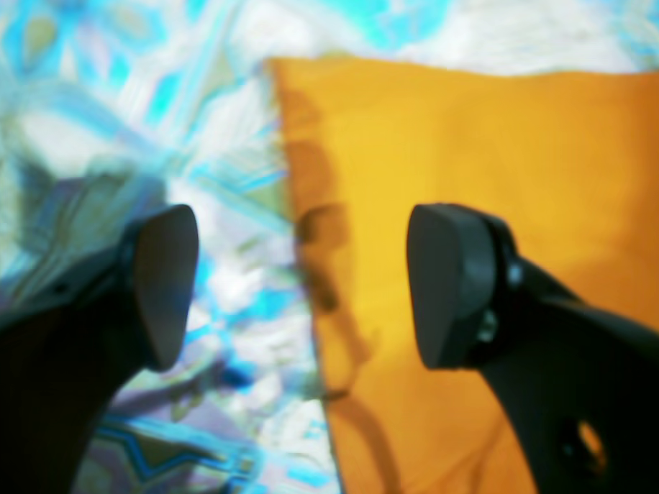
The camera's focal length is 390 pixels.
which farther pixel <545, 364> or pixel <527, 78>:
pixel <527, 78>
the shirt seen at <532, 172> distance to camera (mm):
204
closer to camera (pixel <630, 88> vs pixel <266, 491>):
pixel <266, 491>
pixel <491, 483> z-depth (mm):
219
